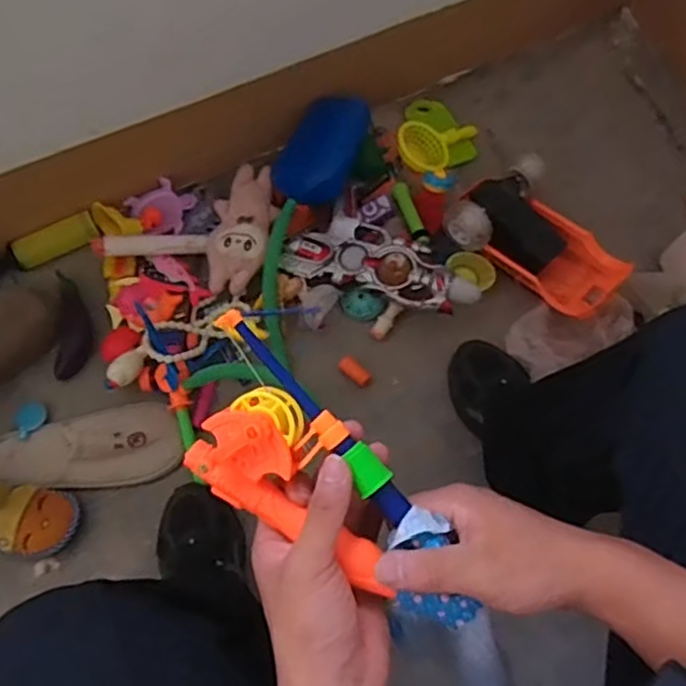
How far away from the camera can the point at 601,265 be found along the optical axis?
0.911 metres

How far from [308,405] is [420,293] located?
532mm

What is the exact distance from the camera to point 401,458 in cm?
89.4

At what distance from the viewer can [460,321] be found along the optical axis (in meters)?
0.925

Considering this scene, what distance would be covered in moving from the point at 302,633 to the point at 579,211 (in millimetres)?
847

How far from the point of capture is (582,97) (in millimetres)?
1026

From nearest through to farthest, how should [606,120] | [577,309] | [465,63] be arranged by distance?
[577,309]
[606,120]
[465,63]

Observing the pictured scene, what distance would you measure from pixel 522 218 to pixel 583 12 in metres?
0.507

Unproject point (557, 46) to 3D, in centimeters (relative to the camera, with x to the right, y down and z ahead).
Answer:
(33.5, -46.3, 103.7)

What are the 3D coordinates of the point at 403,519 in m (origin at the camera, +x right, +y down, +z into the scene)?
(0.034, 0.098, 0.368)

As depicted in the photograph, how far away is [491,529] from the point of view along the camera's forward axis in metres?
0.370

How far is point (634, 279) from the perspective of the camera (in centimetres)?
93.5

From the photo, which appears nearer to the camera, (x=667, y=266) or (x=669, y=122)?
(x=667, y=266)

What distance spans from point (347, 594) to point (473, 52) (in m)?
1.195

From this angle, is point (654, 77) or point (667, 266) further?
point (654, 77)

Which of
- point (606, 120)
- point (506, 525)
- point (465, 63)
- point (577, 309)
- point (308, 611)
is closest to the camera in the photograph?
point (308, 611)

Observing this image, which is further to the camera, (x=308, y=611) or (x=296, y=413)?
(x=296, y=413)

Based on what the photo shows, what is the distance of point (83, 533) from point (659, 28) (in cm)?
114.7

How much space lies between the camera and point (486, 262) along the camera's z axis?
3.091 ft

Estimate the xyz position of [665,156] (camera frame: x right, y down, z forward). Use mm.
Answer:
(498, -289, 1027)

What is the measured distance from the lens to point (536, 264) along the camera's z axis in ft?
2.935

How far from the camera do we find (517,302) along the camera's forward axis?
942mm

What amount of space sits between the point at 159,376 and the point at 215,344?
8.4 cm
